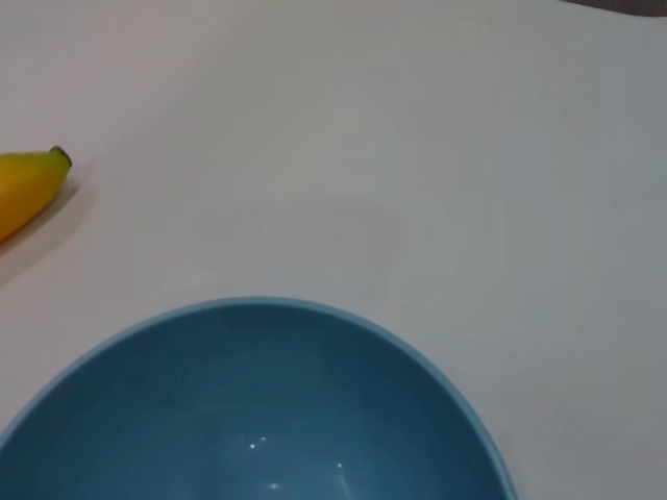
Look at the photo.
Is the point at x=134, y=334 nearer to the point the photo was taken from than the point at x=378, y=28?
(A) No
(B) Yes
B

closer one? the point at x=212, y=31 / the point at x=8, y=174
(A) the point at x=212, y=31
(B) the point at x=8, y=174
B

